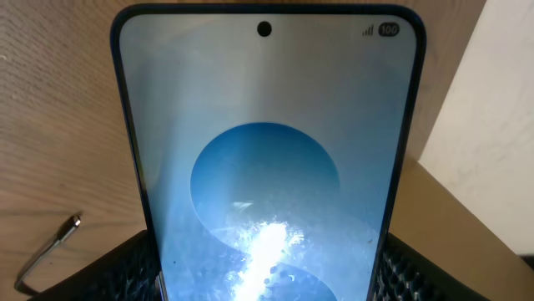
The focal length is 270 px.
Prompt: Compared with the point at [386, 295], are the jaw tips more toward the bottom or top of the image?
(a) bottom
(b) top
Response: b

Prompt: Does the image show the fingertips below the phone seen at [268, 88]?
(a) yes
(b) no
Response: a

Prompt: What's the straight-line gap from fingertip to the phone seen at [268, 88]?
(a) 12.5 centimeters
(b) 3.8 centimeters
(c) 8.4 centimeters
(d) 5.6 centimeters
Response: d

